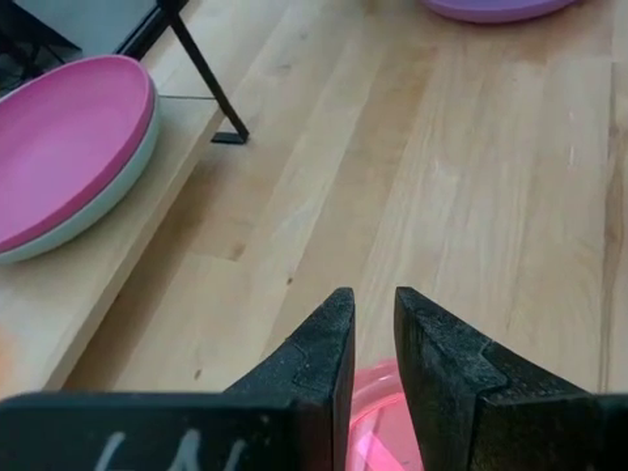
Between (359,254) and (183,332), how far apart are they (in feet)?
0.42

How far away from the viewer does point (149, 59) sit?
1.664ft

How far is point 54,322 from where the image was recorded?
26.5cm

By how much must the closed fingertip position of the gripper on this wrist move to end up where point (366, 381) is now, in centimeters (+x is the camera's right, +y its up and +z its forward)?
(1.4, -6.3, 12.9)

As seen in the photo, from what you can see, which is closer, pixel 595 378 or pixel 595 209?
pixel 595 378

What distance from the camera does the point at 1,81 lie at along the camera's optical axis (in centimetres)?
257.4

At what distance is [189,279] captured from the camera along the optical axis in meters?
0.31

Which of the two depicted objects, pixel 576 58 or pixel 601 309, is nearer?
pixel 601 309

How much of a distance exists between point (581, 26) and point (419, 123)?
0.17 metres

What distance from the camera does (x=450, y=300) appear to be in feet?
0.82

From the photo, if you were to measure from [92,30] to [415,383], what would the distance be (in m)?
3.27

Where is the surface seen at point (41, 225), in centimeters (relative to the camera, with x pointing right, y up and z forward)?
(-16.0, 0.6, 25.7)

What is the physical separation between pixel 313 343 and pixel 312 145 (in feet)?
0.97

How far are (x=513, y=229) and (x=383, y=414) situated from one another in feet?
0.46

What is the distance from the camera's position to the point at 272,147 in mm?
367

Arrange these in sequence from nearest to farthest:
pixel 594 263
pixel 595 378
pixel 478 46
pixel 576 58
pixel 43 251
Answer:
pixel 595 378, pixel 594 263, pixel 43 251, pixel 576 58, pixel 478 46

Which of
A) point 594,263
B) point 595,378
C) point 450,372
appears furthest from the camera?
point 594,263

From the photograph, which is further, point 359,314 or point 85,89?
point 85,89

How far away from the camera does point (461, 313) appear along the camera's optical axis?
0.801 feet

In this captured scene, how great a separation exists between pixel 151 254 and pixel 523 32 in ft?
1.21

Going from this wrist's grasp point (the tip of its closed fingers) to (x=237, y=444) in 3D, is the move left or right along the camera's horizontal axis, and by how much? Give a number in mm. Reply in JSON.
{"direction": "left", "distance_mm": 23}

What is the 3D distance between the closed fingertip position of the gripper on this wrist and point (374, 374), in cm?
14.4

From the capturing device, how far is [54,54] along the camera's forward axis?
264.1 cm

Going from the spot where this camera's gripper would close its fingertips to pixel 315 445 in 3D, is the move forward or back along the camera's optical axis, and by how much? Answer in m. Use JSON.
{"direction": "back", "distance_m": 0.062}

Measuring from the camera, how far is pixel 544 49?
345mm

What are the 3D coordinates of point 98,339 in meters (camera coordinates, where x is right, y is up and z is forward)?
(-0.151, -0.073, 0.303)

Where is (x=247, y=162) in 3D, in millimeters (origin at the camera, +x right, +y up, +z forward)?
(-55, 62, 364)
